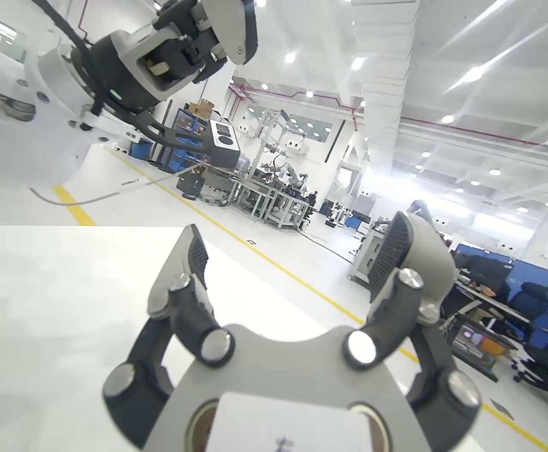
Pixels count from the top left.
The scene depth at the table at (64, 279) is thirty-four centimetres.
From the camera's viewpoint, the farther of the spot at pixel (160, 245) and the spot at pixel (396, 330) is the spot at pixel (160, 245).
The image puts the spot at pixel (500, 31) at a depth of two hundred seventy-nine centimetres.
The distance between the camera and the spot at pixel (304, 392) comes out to five centimetres.
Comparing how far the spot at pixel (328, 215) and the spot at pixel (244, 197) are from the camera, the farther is the spot at pixel (328, 215).
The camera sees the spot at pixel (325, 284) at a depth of two hundred fifty-seven centimetres.
